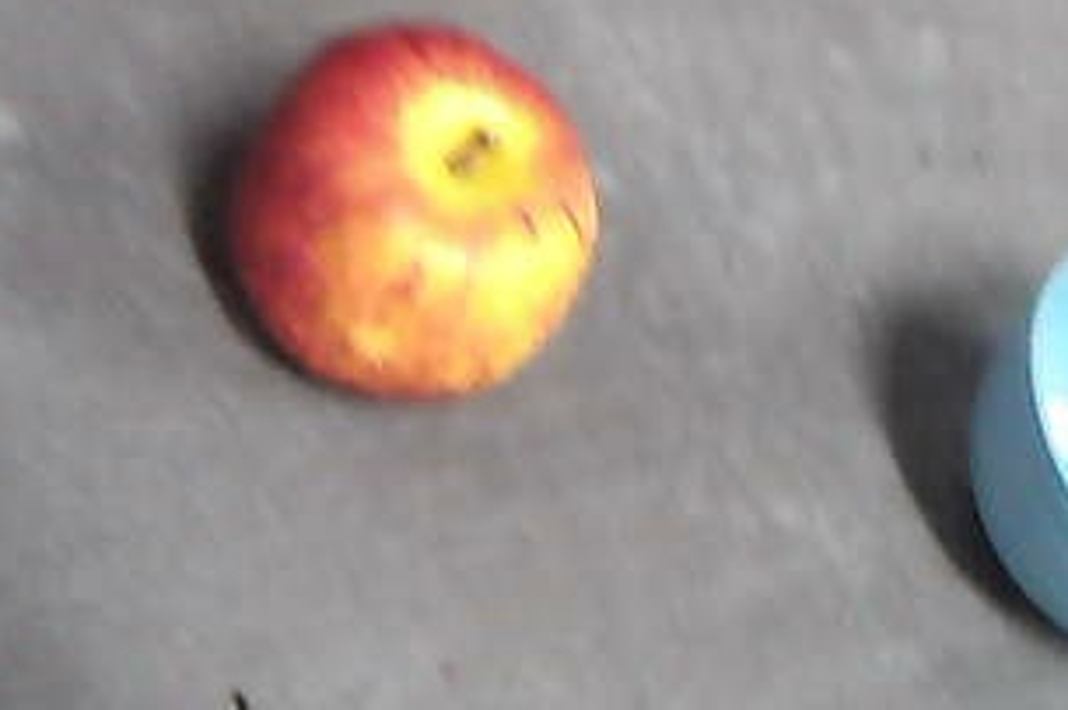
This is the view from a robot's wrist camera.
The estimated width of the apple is 6.9 cm.
